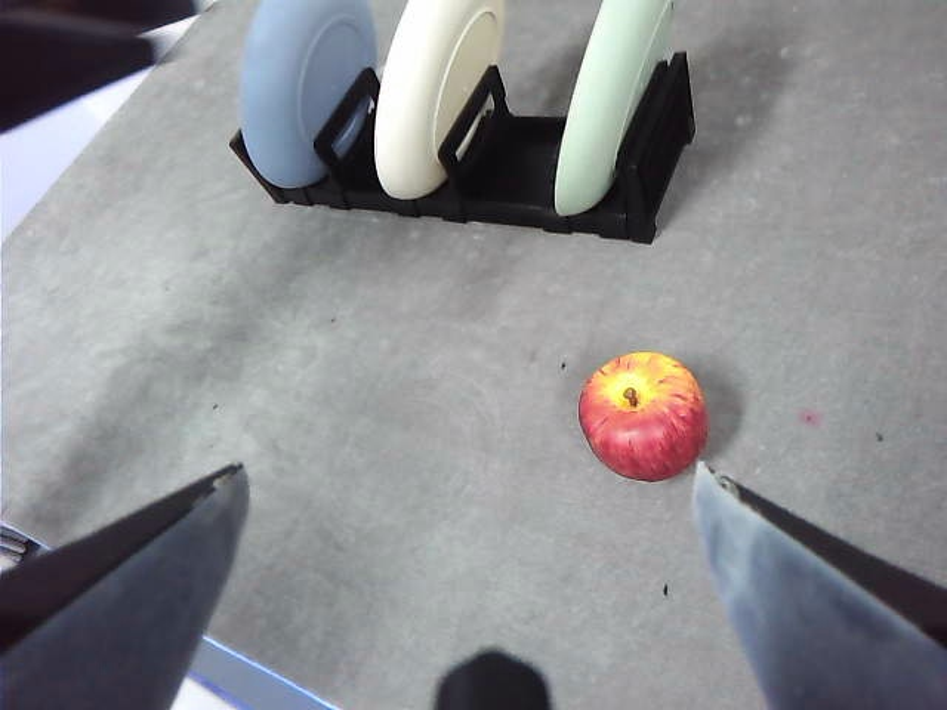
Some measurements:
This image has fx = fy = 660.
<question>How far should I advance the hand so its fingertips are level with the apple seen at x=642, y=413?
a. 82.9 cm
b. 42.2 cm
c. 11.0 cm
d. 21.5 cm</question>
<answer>d</answer>
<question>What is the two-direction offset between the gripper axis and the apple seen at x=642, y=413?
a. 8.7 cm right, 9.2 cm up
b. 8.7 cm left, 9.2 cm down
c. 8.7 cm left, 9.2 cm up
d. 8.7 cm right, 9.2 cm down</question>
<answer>d</answer>
